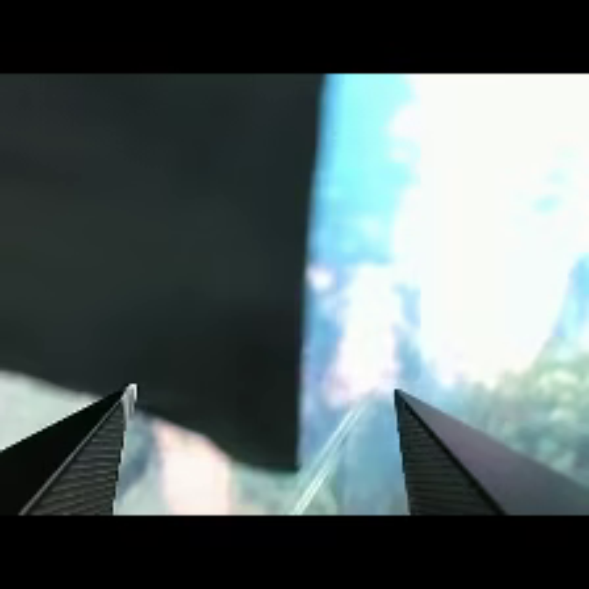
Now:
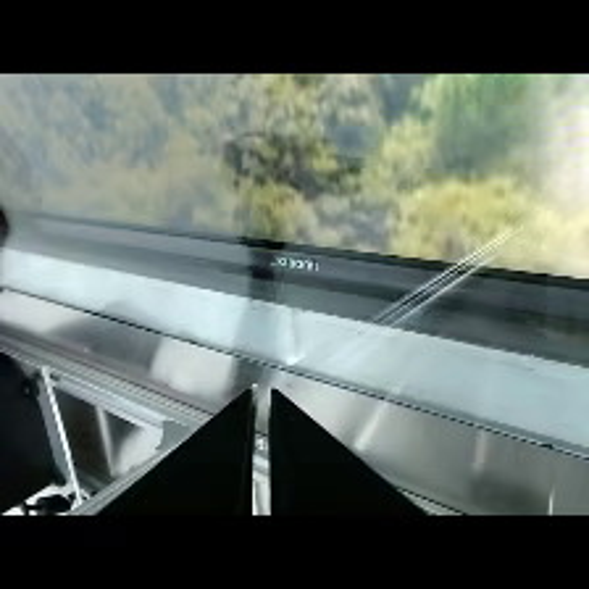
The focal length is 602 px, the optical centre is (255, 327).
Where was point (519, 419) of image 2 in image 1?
out of view
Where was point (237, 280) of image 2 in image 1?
out of view
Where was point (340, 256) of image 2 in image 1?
out of view
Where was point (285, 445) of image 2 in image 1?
on the gripper
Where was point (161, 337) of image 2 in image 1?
out of view
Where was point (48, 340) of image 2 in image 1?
out of view
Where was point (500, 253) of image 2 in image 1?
out of view
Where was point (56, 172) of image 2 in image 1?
out of view
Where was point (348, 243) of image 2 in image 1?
out of view
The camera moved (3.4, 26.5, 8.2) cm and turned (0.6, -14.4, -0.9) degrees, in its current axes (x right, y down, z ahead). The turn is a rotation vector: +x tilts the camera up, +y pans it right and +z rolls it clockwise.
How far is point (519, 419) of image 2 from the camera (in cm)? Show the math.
In image 1: out of view, so can't triangulate
Depth by eye ≈ 29.0 cm
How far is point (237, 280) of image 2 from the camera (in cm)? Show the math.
In image 1: out of view, so can't triangulate
Depth by eye ≈ 38.9 cm
